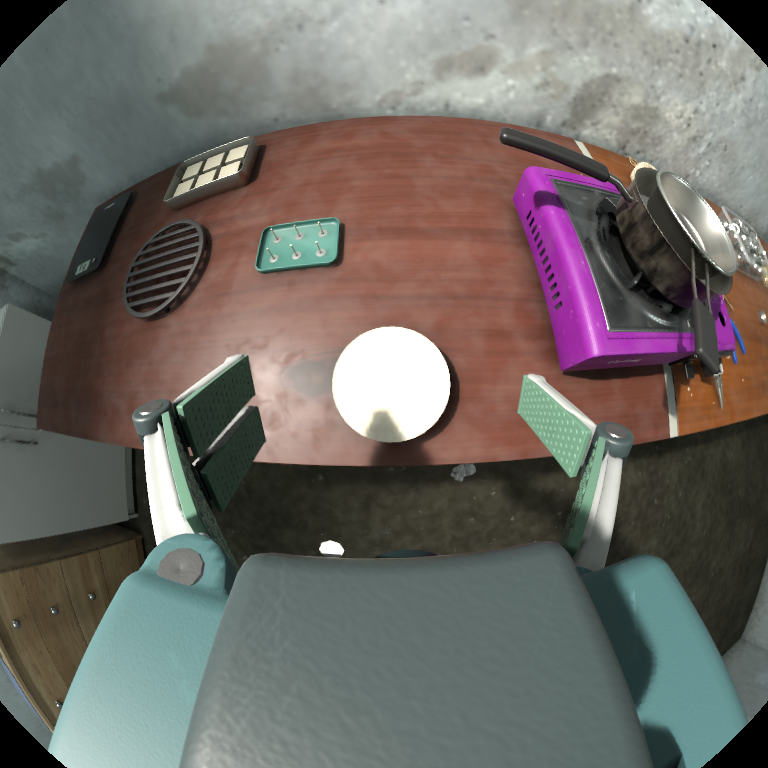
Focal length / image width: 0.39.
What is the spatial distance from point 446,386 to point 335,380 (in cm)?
11.0

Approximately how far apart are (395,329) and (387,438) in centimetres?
11.0

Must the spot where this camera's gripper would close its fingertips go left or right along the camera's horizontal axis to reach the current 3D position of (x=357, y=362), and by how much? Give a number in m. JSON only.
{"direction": "left", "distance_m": 0.030}

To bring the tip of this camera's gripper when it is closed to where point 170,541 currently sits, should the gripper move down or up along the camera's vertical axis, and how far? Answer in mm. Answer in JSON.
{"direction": "down", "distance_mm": 24}

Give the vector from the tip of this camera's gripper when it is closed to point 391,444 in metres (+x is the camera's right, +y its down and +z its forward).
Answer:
(0.005, 0.054, 0.130)

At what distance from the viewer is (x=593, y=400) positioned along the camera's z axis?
0.984ft

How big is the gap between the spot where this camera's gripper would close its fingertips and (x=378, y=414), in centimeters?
11.6

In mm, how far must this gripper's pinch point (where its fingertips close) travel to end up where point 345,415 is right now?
123

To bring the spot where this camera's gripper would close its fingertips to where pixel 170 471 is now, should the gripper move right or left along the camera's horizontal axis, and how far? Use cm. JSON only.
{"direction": "left", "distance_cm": 6.2}

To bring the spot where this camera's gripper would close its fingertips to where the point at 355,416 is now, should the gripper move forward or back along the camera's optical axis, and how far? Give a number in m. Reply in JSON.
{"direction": "forward", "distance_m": 0.114}

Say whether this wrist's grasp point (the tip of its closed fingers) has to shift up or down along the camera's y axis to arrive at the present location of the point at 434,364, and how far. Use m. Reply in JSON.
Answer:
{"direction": "up", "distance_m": 0.028}

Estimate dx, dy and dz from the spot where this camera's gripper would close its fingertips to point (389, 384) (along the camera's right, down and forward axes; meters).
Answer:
(0.002, -0.008, 0.121)

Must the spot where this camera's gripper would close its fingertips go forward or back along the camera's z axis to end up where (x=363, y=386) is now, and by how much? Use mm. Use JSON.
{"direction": "forward", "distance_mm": 120}

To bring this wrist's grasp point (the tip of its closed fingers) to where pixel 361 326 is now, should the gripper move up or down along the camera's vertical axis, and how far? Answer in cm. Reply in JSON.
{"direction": "up", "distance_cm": 7.2}

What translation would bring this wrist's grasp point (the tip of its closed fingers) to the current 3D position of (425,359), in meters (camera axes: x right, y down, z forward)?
(0.038, -0.033, 0.121)

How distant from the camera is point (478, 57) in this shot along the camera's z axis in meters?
0.272

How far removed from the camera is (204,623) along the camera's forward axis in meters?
0.029

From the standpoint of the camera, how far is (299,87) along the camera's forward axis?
341 mm

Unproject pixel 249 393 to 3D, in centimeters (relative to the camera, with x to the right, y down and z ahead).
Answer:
(-8.0, 0.6, 16.6)

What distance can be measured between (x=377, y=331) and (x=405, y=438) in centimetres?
11.1
